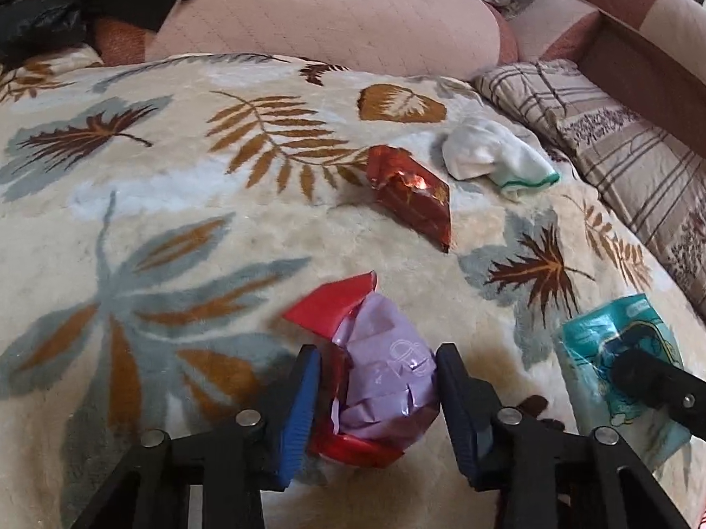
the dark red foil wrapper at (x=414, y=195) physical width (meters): 0.04
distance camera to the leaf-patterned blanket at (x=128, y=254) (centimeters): 12
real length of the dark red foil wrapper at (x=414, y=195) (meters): 0.07
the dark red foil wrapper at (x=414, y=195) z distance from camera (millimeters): 196
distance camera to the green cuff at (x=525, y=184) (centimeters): 26
